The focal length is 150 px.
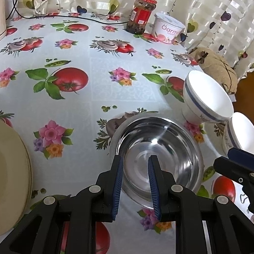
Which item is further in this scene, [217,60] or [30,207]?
[217,60]

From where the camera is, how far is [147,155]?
0.708 feet

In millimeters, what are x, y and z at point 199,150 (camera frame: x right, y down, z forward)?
(103, 34, 197)

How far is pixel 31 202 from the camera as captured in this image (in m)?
0.14

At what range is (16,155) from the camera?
0.447 feet

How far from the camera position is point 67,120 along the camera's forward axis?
0.21m

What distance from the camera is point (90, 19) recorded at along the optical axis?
0.42 meters

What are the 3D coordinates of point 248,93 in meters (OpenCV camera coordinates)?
(0.806, -0.217, 0.742)

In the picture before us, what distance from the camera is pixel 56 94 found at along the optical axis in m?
0.23

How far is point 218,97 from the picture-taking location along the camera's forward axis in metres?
0.26

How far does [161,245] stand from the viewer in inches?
5.90

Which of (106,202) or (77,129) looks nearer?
(106,202)

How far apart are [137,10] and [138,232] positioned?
20.87 inches

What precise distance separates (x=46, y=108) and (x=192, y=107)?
0.755ft

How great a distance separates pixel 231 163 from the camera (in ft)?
0.41

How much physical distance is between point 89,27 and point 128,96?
0.995ft

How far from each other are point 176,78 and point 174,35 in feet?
0.71

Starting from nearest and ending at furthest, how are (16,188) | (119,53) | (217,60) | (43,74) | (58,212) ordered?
(58,212), (16,188), (43,74), (119,53), (217,60)

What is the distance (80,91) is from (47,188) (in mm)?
162

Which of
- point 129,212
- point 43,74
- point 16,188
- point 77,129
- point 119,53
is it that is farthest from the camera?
point 119,53

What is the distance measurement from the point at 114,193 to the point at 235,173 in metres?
0.12

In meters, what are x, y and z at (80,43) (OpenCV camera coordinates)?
(-0.117, -0.207, 0.323)

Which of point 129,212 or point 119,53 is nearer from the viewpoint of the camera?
point 129,212
